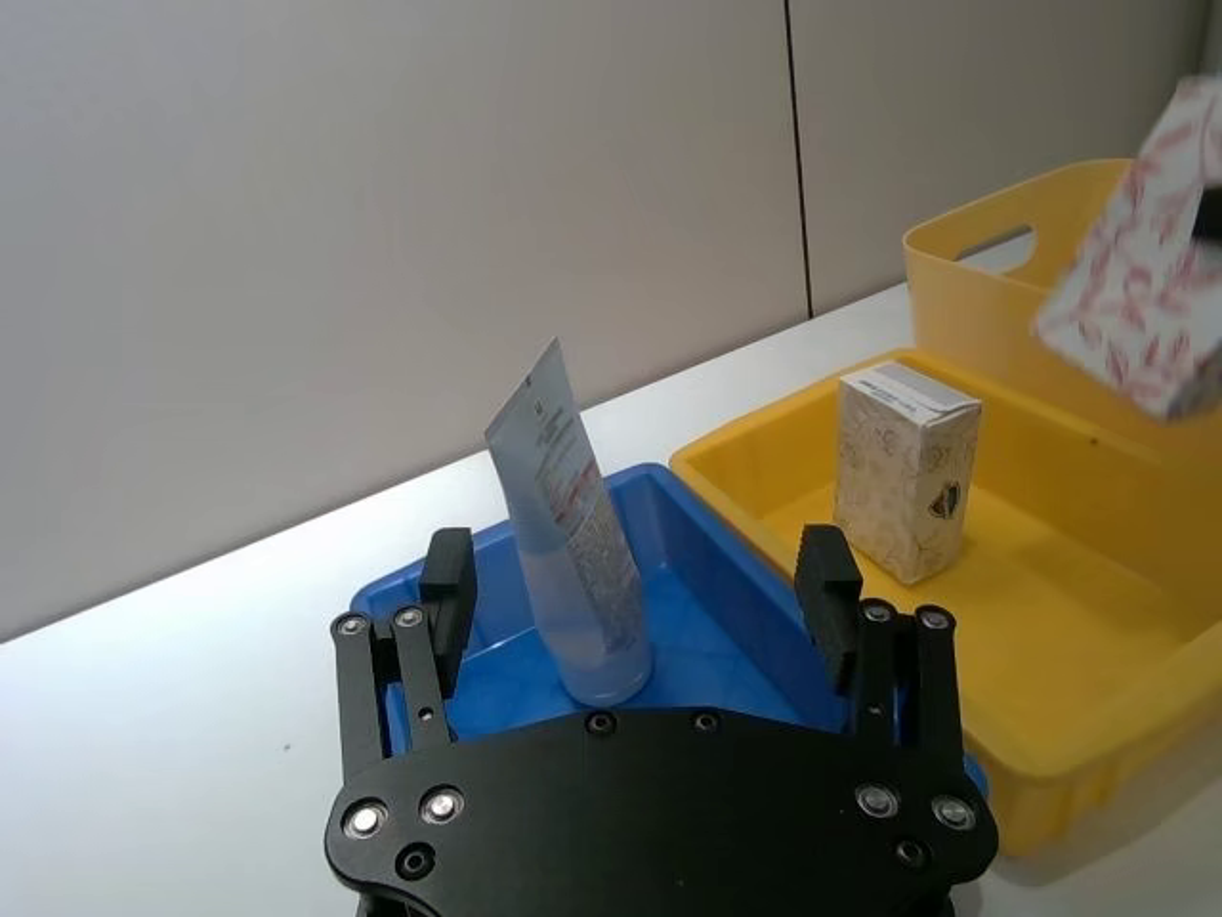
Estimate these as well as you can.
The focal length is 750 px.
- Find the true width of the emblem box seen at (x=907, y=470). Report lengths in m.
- 0.064 m
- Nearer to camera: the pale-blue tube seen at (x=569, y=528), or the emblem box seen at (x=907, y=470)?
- The pale-blue tube
